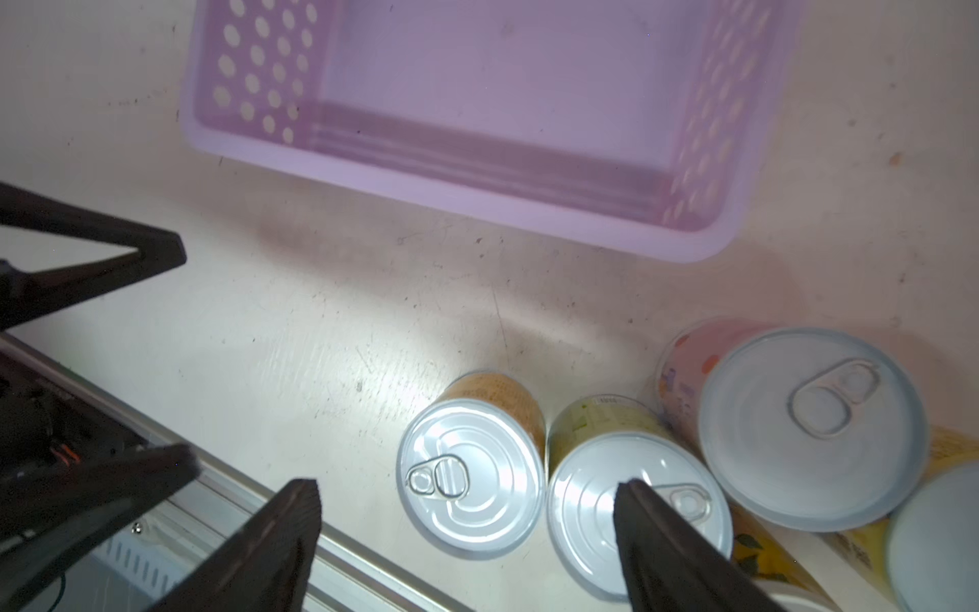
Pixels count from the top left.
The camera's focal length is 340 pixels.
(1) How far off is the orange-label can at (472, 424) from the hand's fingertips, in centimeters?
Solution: 7.4 centimeters
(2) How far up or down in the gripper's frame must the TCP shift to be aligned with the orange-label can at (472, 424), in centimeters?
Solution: Down 3.7 centimeters
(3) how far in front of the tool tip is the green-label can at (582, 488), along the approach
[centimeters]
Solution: 4.5 centimeters
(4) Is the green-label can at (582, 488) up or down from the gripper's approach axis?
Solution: Down
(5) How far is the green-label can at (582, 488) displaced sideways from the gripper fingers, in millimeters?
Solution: Right 49 millimeters
